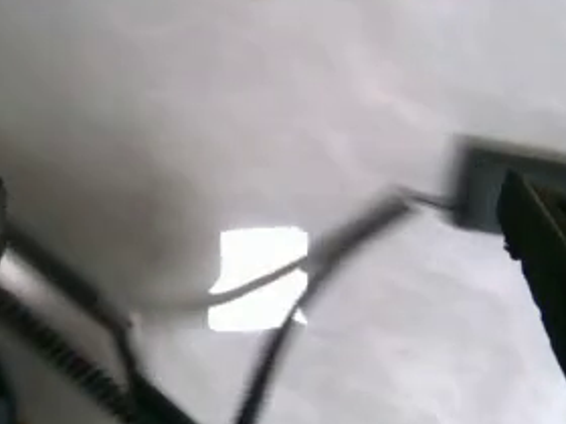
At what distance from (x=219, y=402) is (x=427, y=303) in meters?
0.27

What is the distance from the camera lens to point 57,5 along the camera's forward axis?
0.67m

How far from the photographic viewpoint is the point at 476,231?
2.594 feet

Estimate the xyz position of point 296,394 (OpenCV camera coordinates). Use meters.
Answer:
(0.014, 0.212, 0.777)

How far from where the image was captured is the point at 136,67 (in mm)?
693

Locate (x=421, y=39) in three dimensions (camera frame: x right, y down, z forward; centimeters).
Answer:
(15.0, -19.0, 74.8)

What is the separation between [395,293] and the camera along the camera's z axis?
30.98 inches

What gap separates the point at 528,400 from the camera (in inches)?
32.78

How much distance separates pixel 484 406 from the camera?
822 mm

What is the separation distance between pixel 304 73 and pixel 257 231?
18.0cm

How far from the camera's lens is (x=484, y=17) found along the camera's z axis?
757 millimetres

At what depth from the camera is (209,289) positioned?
0.74 m

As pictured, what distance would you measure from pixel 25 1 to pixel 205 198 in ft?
0.92

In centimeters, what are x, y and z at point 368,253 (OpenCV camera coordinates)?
(9.6, 4.7, 77.1)

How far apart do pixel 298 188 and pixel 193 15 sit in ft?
0.72

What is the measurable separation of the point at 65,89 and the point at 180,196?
0.17 m

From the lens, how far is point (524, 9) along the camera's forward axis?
76.3 cm

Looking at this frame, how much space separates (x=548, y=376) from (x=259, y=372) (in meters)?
0.35
